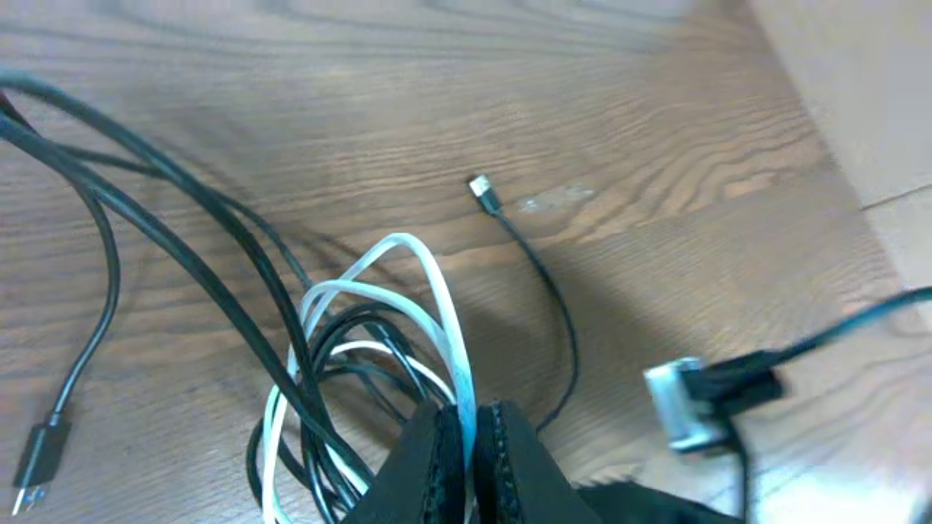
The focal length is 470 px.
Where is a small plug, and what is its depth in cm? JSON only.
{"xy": [481, 187], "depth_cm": 37.7}
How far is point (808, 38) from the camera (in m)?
0.660
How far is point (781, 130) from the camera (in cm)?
63.3
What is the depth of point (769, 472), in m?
0.424
